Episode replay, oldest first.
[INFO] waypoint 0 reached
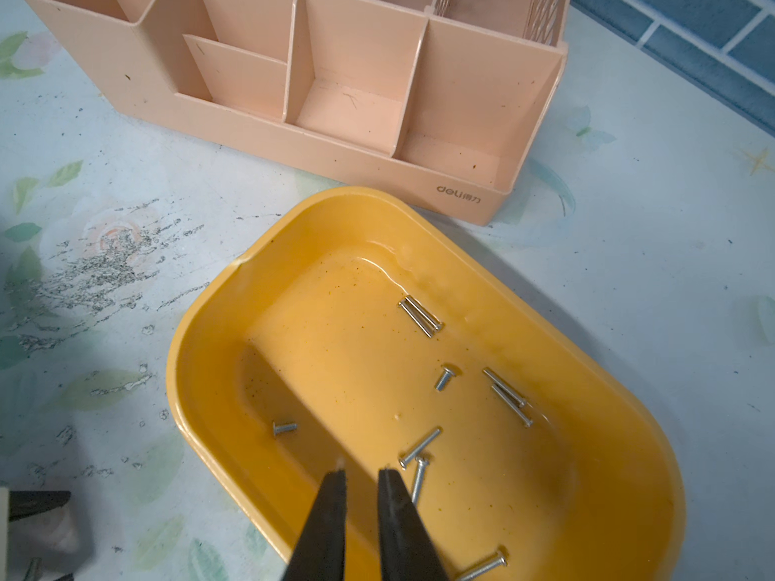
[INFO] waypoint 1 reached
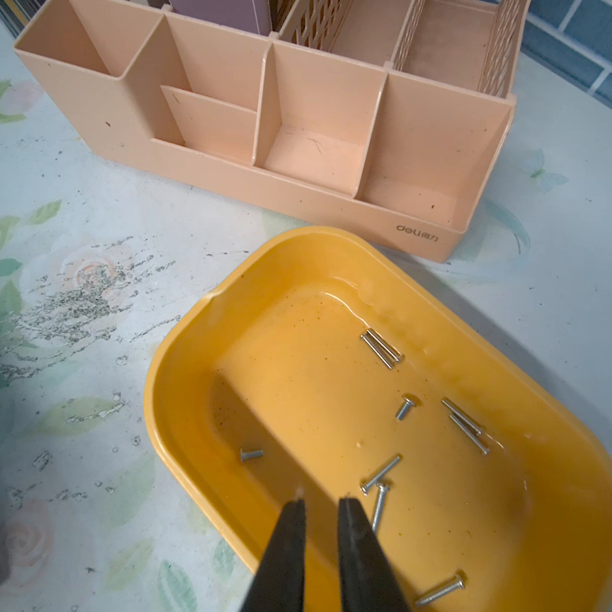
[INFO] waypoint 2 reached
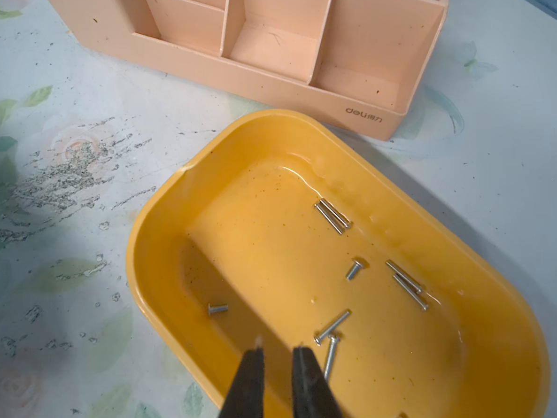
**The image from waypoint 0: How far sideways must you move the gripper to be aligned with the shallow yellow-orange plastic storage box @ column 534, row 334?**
Right by 10.1cm

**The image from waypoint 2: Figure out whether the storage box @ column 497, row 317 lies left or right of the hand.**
Right

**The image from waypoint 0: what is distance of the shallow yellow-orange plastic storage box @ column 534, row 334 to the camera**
~19.0cm

